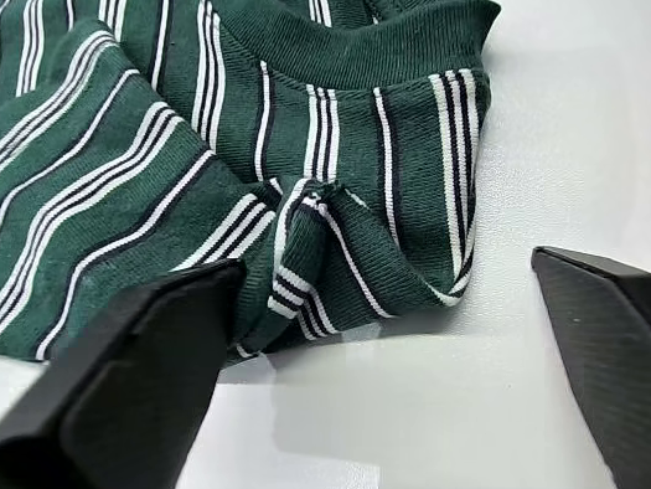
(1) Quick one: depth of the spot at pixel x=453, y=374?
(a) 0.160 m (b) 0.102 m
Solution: (b) 0.102 m
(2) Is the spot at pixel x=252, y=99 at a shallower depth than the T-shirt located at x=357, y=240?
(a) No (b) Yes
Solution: (a) No
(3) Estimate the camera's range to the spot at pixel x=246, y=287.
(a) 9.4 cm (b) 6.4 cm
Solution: (a) 9.4 cm
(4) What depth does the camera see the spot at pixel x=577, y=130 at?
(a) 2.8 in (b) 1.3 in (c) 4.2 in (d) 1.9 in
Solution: (c) 4.2 in
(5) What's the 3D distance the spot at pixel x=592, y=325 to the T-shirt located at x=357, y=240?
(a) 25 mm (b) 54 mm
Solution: (b) 54 mm
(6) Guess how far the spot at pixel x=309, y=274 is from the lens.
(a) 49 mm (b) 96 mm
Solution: (b) 96 mm
